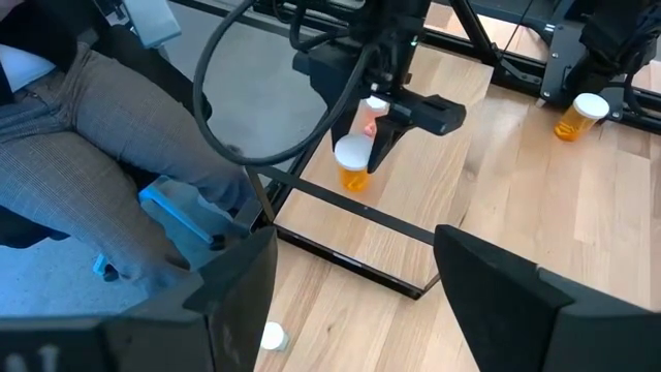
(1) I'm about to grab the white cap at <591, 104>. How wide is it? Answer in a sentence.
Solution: In reality, the white cap at <591, 104> is 4.8 centimetres wide.
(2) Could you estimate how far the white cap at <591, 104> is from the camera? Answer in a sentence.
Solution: The white cap at <591, 104> appears at a camera distance of 48.9 centimetres.
